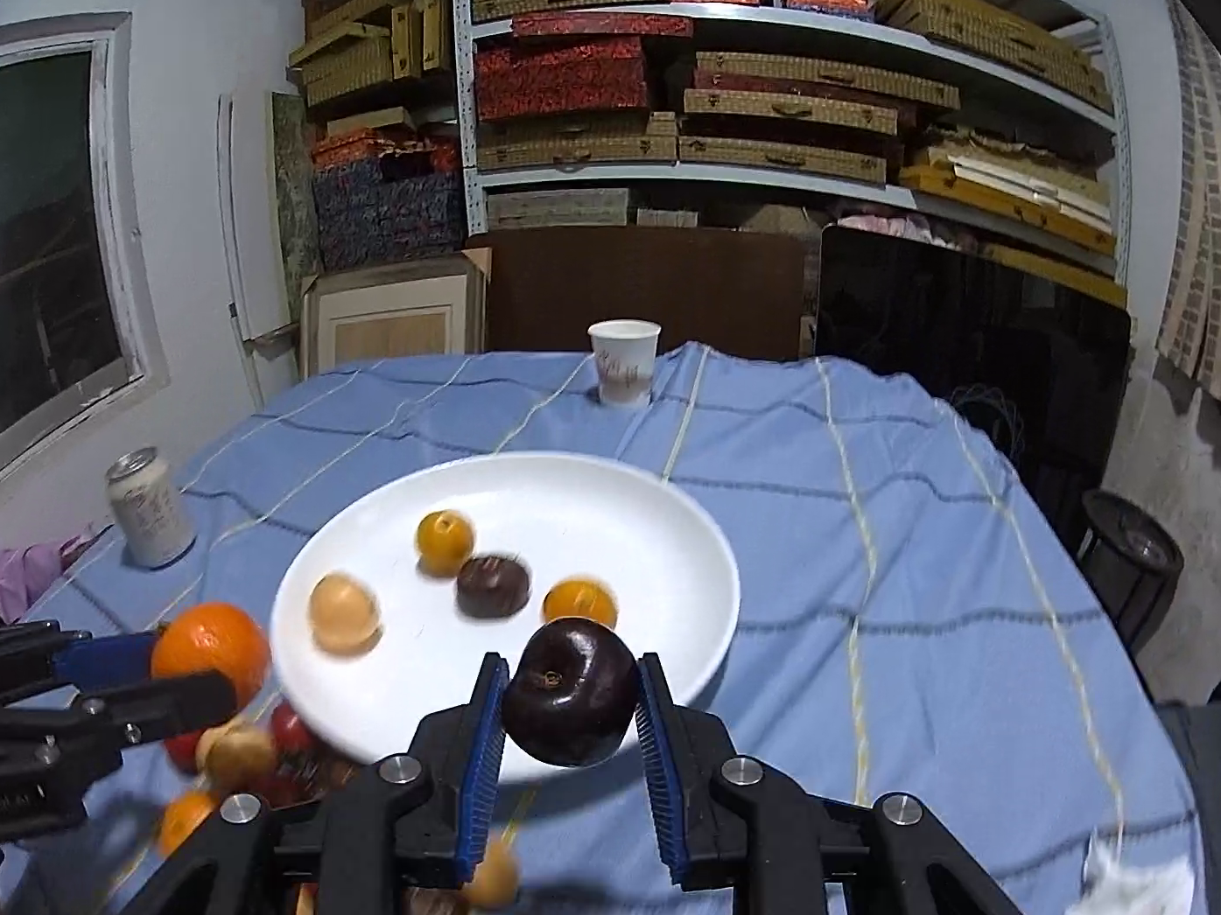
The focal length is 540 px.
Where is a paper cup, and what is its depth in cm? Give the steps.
Position in the image: (625, 345)
Opposite edges: (595, 363), (654, 363)
Size in the image = 654 - 595 = 59 px
True size ≈ 6.0 cm
Depth = focal length × true size / size in the image = 540 × 6.0 / 59 = 54.9 cm
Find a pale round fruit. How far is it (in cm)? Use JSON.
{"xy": [343, 614], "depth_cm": 26.2}
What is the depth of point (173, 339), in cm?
110.6
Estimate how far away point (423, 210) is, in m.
1.367
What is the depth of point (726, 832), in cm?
6.9
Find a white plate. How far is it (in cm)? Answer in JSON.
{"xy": [577, 515], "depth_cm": 36.6}
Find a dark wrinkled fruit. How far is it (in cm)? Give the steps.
Position in the image: (571, 693)
Opposite edges: (517, 668), (631, 720)
Size in the image = √((631 - 517)² + (720 - 668)²) = 125 px
True size ≈ 2.7 cm
Depth = focal length × true size / size in the image = 540 × 2.7 / 125 = 11.7 cm
